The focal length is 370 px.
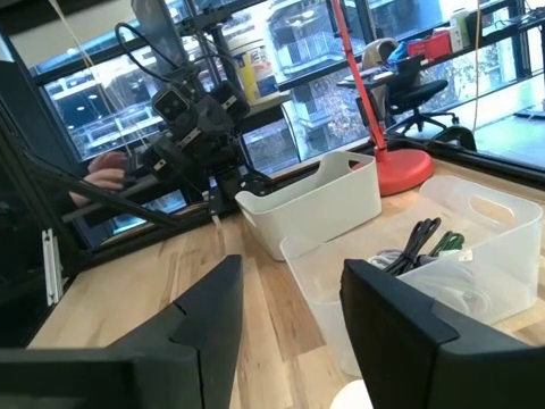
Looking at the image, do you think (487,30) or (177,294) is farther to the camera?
(487,30)

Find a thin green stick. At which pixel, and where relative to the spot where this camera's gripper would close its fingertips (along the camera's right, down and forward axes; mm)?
[447, 243], offset (171, 21, 271)

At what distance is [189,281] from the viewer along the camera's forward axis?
54.4cm

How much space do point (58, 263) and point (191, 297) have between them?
0.756 meters

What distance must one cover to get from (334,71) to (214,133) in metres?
3.121

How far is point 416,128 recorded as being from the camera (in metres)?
3.542

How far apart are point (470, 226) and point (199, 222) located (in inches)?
19.89

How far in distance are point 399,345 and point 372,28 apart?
3.950 m

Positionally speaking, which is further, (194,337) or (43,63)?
(43,63)

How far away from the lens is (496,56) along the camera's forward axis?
11.631ft

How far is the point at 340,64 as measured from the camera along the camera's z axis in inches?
134.01

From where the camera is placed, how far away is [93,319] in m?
0.537

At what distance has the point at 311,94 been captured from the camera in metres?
3.451

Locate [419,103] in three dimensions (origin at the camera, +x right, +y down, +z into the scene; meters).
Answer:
(1.248, -0.855, 3.183)

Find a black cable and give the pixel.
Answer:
(416, 244)

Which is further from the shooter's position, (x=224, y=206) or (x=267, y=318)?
(x=224, y=206)

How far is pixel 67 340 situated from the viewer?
50.5 centimetres

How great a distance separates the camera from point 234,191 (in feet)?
2.431

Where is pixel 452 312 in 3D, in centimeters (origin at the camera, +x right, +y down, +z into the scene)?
(3.4, 2.1, 7.1)
